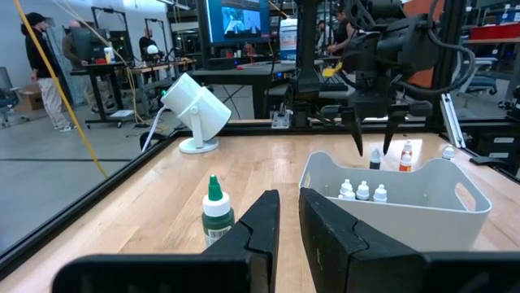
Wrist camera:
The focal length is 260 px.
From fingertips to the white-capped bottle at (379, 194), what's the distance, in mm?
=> 300 millimeters
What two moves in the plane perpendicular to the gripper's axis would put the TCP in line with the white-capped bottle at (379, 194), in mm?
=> 152 millimeters right, then 127 millimeters down
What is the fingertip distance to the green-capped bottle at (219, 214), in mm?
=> 167 millimeters
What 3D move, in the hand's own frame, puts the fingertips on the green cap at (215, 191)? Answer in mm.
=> 57 millimeters left, then 73 millimeters down, then 133 millimeters forward
